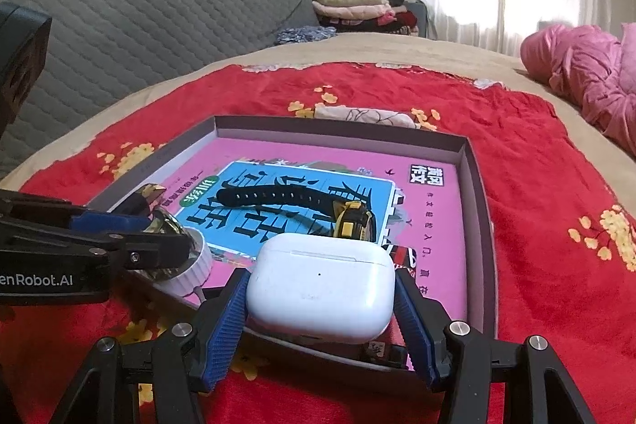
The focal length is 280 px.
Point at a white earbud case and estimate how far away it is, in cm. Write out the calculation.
Pixel: (322, 285)
Edge pixels: (247, 283), (394, 296)
Apparent size = √((394 − 247)² + (296 − 283)²) = 148 px
Actual size ≈ 5.6 cm
Distance = focal length × actual size ÷ apparent size = 280 × 5.6 ÷ 148 = 10.6 cm
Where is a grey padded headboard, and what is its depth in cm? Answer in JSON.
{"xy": [124, 17], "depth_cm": 55.1}
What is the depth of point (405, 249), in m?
0.161
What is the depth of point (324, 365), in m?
0.100
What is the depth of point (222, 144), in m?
0.320
